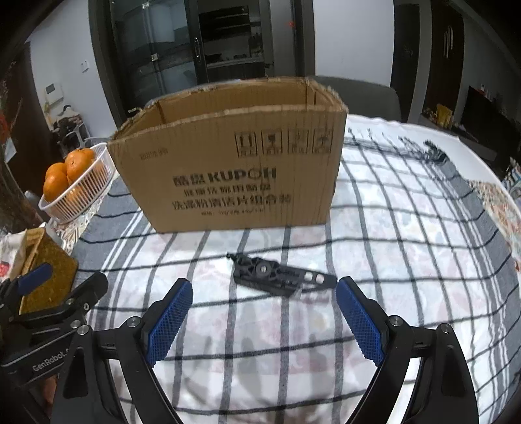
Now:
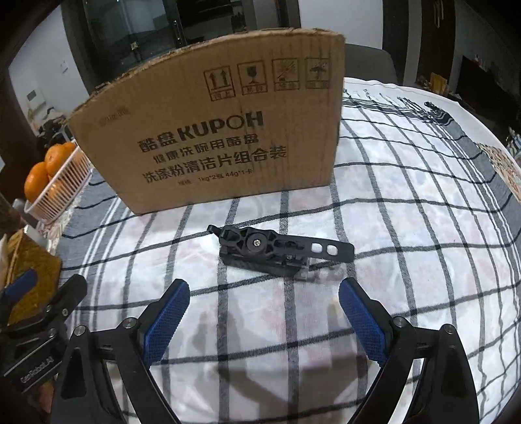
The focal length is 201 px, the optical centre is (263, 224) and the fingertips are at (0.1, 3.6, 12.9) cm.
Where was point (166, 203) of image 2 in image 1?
[187, 227]
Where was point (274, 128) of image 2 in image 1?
[284, 181]
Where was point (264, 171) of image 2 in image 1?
[273, 211]
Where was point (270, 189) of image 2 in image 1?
[275, 225]
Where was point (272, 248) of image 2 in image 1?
[275, 274]
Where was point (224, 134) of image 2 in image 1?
[245, 181]
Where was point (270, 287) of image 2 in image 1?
[270, 304]
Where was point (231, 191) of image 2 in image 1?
[243, 224]
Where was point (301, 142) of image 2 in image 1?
[304, 193]
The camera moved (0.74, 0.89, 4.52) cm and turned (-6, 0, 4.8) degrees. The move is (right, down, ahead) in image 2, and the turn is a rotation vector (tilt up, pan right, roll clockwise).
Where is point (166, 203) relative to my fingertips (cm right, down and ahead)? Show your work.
In image 1: (187, 227)
Lens distortion: too large to triangulate
Depth by eye ≈ 19.9 cm
Right of the camera ≈ -10.5 cm
Down from the camera ≈ -2.3 cm
From the fingertips = (right, down, depth) - fingertips = (-10.5, -2.3, 19.9) - (0.1, 3.6, 12.9) = (-10.6, -5.9, 7.0) cm
Would closing now pinch that exact spot? no
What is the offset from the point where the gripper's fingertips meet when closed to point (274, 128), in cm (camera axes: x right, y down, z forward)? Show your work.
In image 1: (284, 181)
Lens distortion: too large to triangulate
Depth by eye ≈ 13.7 cm
Right of the camera ≈ 0.8 cm
Down from the camera ≈ -7.1 cm
From the fingertips = (right, down, depth) - fingertips = (0.8, -7.1, 13.7) - (0.1, 3.6, 12.9) = (0.7, -10.7, 0.8) cm
Would closing now pinch that exact spot? no
